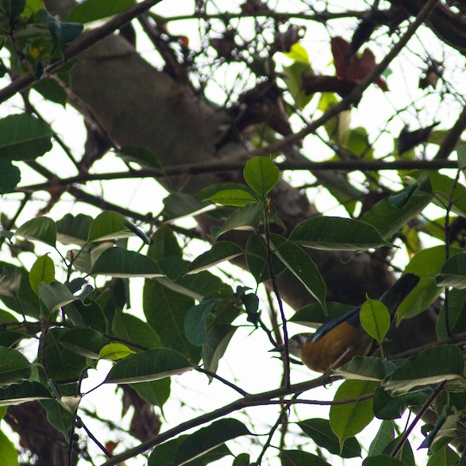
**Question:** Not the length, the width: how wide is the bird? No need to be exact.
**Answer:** 6 cm.

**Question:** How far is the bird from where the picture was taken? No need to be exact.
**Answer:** 151 cm.

